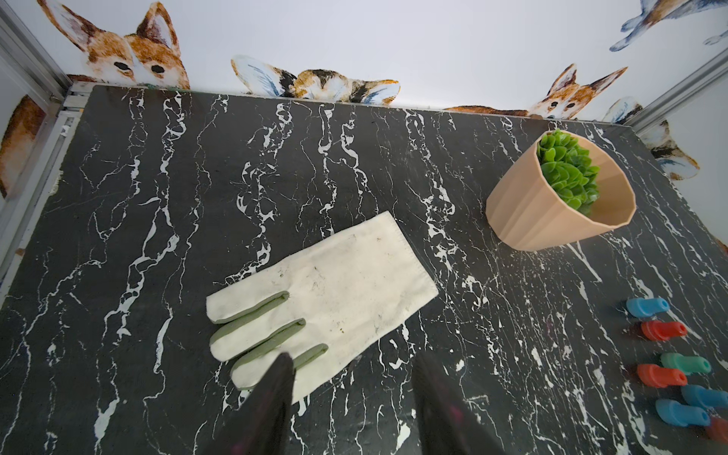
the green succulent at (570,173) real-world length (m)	0.10
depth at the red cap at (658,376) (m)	0.34
